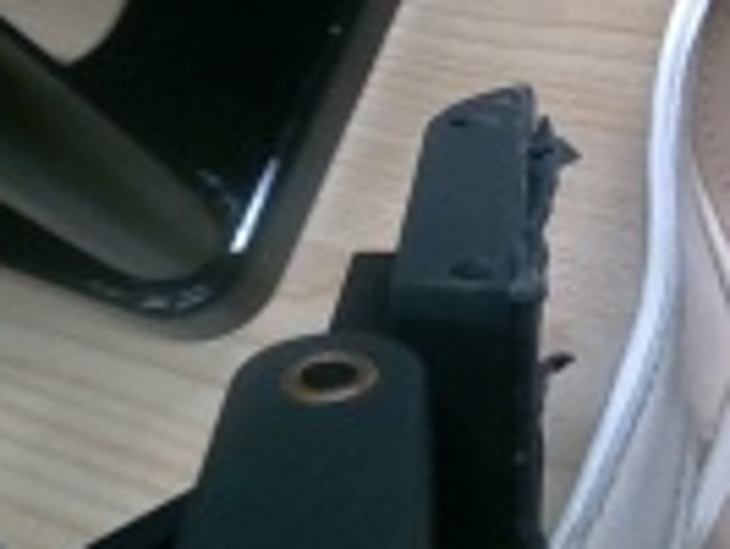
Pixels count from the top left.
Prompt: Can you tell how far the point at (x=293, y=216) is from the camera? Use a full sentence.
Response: Along the camera's viewing axis, the point at (x=293, y=216) is 184 millimeters out.

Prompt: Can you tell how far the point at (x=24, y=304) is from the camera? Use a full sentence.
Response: Along the camera's viewing axis, the point at (x=24, y=304) is 199 millimeters out.

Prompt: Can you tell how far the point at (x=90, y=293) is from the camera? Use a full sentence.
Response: Along the camera's viewing axis, the point at (x=90, y=293) is 183 millimeters out.

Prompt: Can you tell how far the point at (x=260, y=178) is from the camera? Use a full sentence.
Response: Along the camera's viewing axis, the point at (x=260, y=178) is 179 millimeters out.

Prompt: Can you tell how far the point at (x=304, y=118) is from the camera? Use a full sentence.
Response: Along the camera's viewing axis, the point at (x=304, y=118) is 182 millimeters out.

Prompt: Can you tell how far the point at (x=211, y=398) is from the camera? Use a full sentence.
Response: Along the camera's viewing axis, the point at (x=211, y=398) is 185 millimeters out.

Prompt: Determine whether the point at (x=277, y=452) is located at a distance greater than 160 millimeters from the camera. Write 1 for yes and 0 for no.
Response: 0

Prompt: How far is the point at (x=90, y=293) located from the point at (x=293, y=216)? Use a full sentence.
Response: The vector from the point at (x=90, y=293) to the point at (x=293, y=216) has a length of 31 millimeters.

